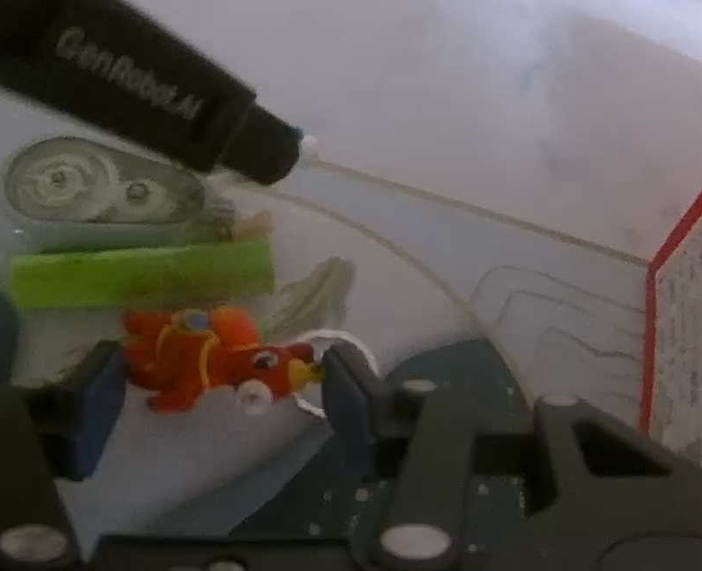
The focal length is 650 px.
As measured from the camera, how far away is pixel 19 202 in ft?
0.626

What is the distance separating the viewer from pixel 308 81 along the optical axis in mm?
271

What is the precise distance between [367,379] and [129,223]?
0.373 ft

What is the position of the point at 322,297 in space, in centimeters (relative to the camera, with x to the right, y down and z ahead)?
(-0.9, 0.4, 21.3)

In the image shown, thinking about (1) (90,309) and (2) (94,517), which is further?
(1) (90,309)

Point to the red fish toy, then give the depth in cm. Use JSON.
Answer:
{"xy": [216, 364], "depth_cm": 13.7}

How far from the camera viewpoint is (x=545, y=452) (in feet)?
0.274

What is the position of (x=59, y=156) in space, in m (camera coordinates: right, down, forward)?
(-0.100, -0.044, 0.205)

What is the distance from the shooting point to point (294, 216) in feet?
0.752

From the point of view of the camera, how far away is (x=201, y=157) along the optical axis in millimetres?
111

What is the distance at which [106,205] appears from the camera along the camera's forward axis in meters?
0.198

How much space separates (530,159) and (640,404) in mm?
114

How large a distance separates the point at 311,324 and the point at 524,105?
0.518 feet

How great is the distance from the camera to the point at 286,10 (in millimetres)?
299

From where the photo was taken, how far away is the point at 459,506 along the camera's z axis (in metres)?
0.070

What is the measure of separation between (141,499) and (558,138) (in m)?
0.228

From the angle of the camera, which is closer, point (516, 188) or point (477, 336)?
point (477, 336)

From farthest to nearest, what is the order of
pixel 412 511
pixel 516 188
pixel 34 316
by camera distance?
pixel 516 188 > pixel 34 316 > pixel 412 511
